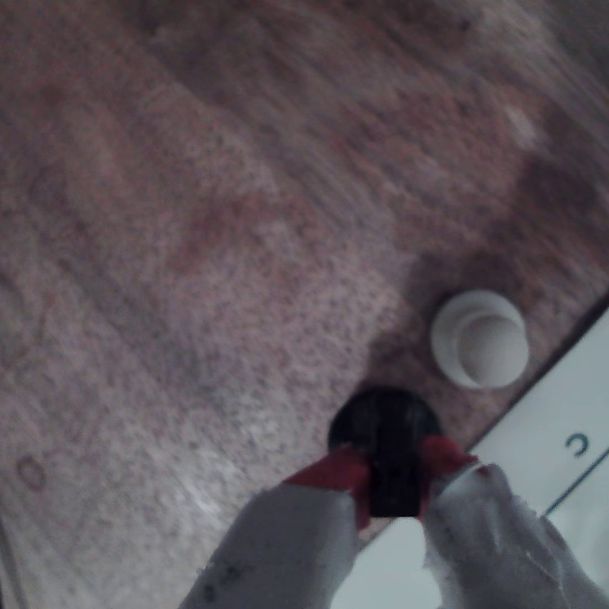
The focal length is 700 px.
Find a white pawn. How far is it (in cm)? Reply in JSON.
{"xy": [479, 342], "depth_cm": 12.7}
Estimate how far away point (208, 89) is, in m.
0.136
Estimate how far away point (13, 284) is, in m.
0.143
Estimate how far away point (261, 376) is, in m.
0.140
